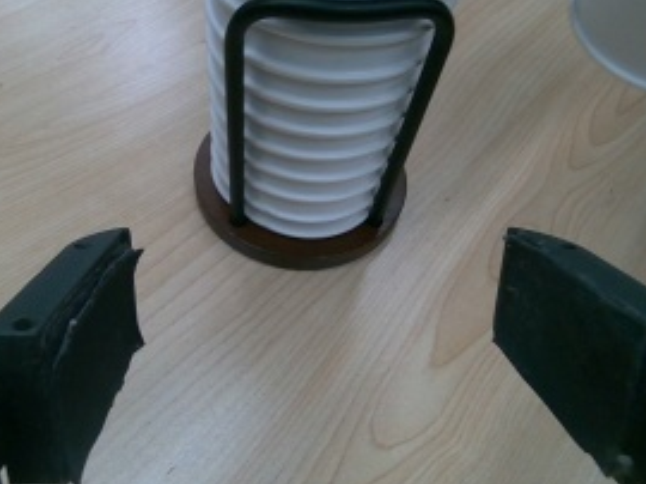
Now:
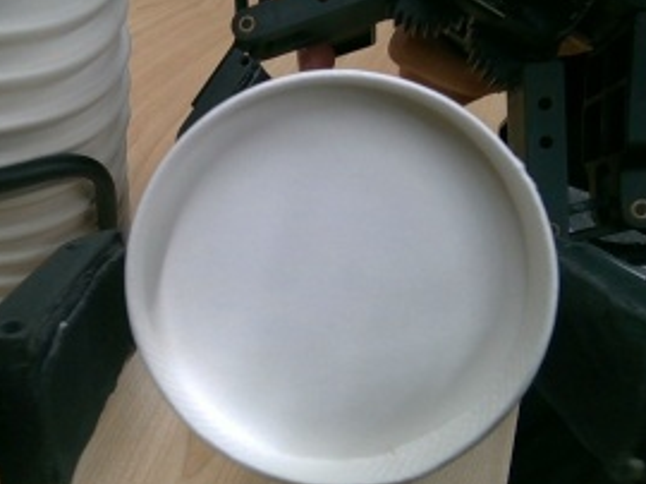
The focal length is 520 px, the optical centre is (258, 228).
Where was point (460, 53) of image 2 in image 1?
out of view
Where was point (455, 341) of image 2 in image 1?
out of view
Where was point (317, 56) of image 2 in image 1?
out of view
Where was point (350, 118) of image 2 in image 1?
out of view
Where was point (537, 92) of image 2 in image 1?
out of view
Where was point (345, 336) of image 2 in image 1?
out of view
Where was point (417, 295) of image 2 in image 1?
out of view
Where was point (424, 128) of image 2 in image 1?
out of view
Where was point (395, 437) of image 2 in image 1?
out of view
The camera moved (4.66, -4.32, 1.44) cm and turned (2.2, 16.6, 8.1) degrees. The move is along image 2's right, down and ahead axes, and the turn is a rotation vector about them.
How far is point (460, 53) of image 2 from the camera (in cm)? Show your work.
Match in image 1: out of view, so can't triangulate
Estimated depth ≈ 16.7 cm
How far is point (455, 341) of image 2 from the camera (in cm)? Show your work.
Match in image 1: out of view, so can't triangulate
Estimated depth ≈ 7.6 cm
